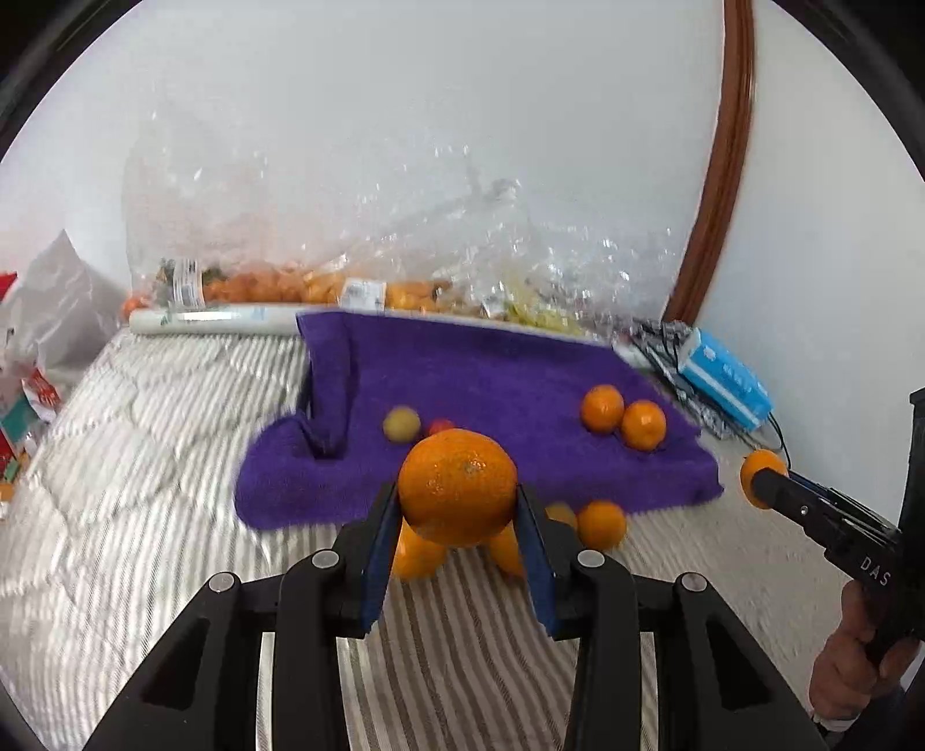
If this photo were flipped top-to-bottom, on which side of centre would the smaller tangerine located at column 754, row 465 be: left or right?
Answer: Right.
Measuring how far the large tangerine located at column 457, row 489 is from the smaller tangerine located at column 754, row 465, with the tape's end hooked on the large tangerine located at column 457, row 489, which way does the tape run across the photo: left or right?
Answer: Right.
